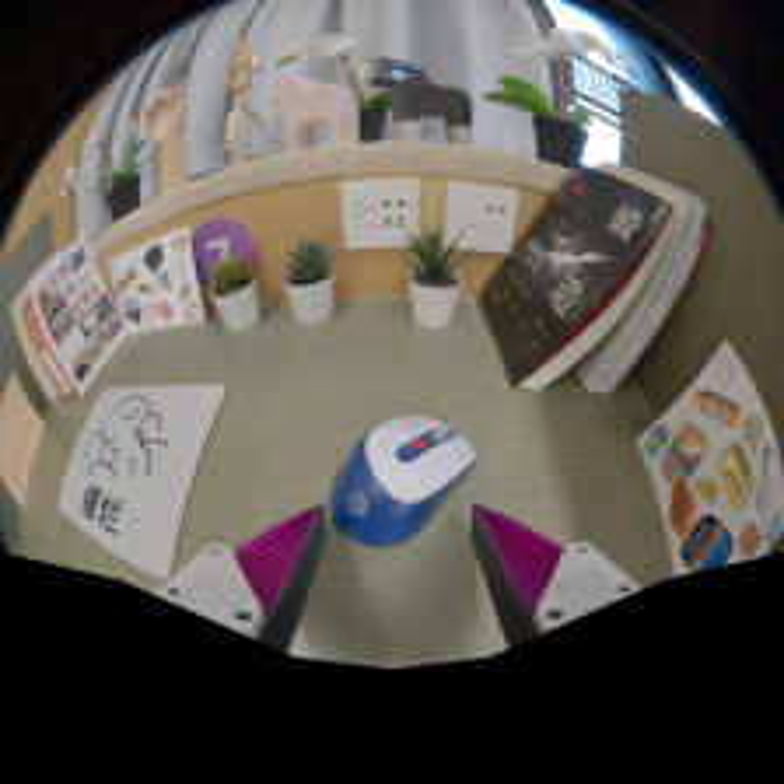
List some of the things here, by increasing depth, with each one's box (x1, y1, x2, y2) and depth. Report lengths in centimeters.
1. blue and white mouse: [332, 416, 476, 546]; 18.5 cm
2. black book: [480, 168, 676, 392]; 20.2 cm
3. white power outlet: [444, 182, 518, 252]; 30.9 cm
4. white power outlet: [340, 178, 420, 248]; 31.0 cm
5. purple round card: [192, 217, 259, 287]; 32.2 cm
6. small potted succulent: [210, 256, 259, 332]; 32.5 cm
7. small potted succulent: [287, 242, 332, 326]; 32.6 cm
8. small potted succulent: [399, 228, 469, 329]; 33.8 cm
9. sticker sheet: [112, 228, 206, 332]; 34.4 cm

